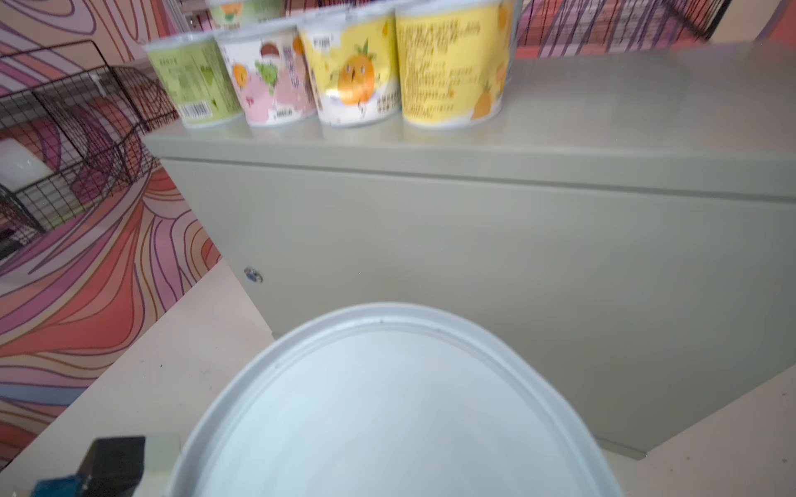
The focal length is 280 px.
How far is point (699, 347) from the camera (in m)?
0.20
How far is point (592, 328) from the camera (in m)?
0.22
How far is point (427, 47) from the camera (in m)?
0.17
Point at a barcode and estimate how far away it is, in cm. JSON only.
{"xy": [195, 111], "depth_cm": 25.7}
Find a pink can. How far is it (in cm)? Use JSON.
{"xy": [261, 49], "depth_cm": 21.0}
